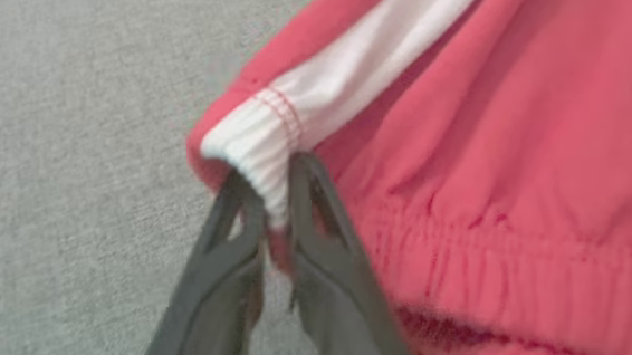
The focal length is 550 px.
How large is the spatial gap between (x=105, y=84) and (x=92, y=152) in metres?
0.03

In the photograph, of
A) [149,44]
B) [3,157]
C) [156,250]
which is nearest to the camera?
[156,250]

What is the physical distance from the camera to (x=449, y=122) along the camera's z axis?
0.13 metres

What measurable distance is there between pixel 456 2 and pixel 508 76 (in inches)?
0.95

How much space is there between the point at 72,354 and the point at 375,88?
0.305 ft

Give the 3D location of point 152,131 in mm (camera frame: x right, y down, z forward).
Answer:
(-51, -14, 166)

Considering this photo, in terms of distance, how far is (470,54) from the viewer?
143 millimetres

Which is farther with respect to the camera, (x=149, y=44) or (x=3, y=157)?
(x=149, y=44)

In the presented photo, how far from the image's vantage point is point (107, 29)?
0.20 meters

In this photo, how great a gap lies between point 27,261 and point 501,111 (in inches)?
5.02

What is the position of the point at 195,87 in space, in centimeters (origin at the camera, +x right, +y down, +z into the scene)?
(-4.0, -3.0, 17.7)

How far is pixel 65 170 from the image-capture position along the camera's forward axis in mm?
159

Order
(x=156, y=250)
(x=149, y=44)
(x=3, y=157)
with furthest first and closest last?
(x=149, y=44) → (x=3, y=157) → (x=156, y=250)

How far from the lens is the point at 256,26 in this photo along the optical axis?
0.653ft

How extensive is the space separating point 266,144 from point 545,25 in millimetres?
110

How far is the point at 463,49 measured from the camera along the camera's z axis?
0.14 m

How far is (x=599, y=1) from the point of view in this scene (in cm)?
17.5

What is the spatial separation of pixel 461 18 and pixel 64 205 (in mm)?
123

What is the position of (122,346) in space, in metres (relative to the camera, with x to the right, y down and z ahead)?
(-0.044, 0.039, 0.126)

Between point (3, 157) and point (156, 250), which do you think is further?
point (3, 157)

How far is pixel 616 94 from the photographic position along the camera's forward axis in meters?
0.14

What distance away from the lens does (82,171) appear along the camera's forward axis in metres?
0.16
